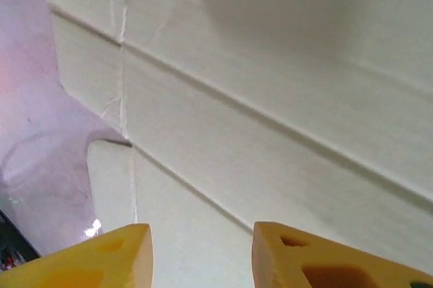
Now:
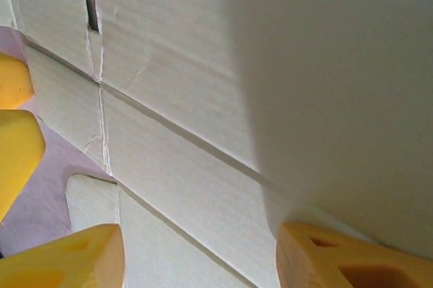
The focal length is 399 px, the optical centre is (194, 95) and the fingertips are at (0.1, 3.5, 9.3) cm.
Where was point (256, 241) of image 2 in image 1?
[264, 191]
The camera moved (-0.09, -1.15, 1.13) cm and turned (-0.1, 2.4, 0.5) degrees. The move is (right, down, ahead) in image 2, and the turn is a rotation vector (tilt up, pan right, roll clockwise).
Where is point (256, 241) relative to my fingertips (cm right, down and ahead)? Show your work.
Match in image 1: (264, 191)
Lens distortion: small
With the camera's turn undone = (264, 191) rotated by (0.1, -2.4, -0.5) degrees = (248, 189)
Shift in y = 189 − 241 = -52 px
Pixels from centre = 189 − 95 = 94 px
Depth = (focal length × move down − pixels from centre × move ahead) ÷ shift = (399 × (-1.15) − 94 × 1.13) ÷ (-52) = (-458.85 − 106.22) ÷ (-52) = -565.07 ÷ (-52) = 10.9 cm
Right of the camera = (x − centre x) × depth ÷ focal length = (256 − 194) × 10.9 ÷ 399 = 1.7 cm
Down from the camera = (y − centre y) × depth ÷ focal length = (241 − 95) × 10.9 ÷ 399 = 4.0 cm
From the fingertips = (right, down, depth) − fingertips = (1.7, 4.0, 10.9) − (0.1, 3.5, 9.3) = (1.6, 0.5, 1.6) cm
Would the fingertips close on that exact spot? maybe
